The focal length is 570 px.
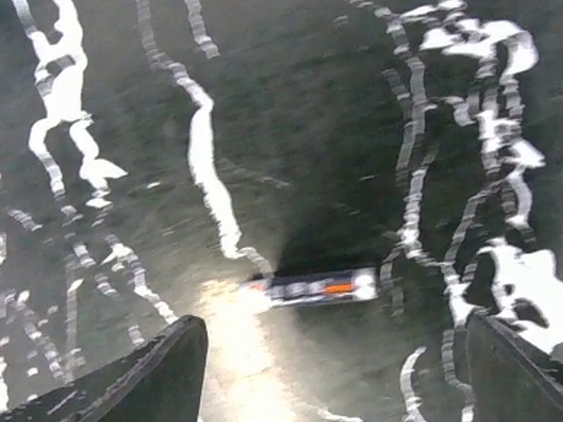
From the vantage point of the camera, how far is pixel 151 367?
0.109 m

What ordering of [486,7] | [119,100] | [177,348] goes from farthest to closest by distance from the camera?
1. [119,100]
2. [486,7]
3. [177,348]

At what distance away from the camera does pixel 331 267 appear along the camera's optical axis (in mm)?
182

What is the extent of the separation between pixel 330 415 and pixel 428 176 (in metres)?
0.087

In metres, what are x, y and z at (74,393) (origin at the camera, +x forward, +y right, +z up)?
(0.096, -0.034, -0.031)

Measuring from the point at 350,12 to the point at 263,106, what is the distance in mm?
38

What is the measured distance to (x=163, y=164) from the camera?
0.192m

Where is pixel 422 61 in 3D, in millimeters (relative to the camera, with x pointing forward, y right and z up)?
(169, 42, 44)

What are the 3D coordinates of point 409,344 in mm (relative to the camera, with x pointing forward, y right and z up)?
(179, 42, -43)

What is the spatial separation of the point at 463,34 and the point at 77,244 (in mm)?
143

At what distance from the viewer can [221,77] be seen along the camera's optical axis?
0.184m

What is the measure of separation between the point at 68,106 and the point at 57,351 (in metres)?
0.086

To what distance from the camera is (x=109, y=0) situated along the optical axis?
190mm

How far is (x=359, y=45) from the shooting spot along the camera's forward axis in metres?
0.173

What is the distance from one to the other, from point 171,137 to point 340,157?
0.180 ft

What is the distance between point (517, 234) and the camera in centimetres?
16.7

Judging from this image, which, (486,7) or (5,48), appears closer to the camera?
(486,7)

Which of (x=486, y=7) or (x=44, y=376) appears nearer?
(x=486, y=7)

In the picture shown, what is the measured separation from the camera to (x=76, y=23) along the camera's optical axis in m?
0.193

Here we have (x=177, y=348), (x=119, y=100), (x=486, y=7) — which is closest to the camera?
(x=177, y=348)

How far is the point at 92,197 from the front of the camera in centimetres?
19.9

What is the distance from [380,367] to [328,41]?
0.104 metres
